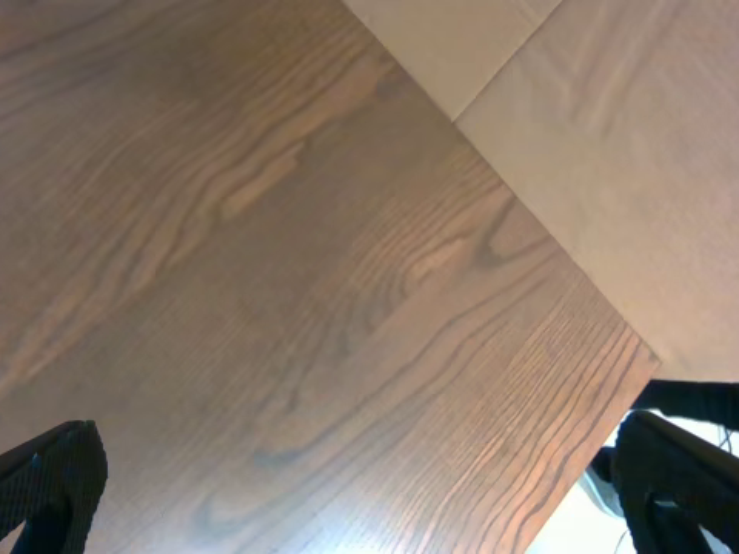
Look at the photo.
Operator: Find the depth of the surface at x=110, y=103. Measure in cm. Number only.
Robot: 47.8
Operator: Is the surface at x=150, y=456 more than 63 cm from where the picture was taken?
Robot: No
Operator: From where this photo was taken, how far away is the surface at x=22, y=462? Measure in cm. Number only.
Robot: 7.1
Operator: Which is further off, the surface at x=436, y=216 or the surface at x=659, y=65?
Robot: surface at x=436, y=216
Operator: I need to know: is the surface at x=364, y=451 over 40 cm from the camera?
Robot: Yes
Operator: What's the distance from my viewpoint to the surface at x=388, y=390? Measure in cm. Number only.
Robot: 50.4
